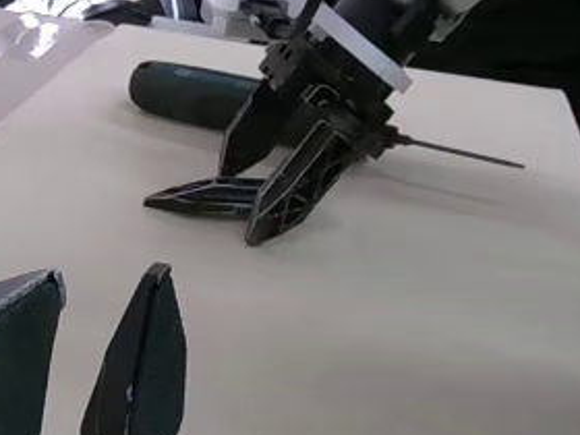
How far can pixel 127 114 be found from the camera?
56.2 centimetres

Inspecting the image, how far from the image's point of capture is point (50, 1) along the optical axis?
1228 millimetres

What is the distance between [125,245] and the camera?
0.414 metres

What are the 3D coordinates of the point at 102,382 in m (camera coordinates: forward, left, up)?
(0.159, 0.037, -0.032)

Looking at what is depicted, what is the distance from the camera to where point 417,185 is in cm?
50.9

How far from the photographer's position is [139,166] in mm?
495

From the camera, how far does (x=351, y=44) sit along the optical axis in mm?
414

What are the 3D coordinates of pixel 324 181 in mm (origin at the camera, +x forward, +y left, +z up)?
(435, -18, 19)

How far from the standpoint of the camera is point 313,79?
42.1 centimetres

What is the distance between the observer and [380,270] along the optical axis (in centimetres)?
41.7

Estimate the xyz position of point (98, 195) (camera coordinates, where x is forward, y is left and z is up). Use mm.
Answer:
(458, 107, 12)

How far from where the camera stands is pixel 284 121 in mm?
443
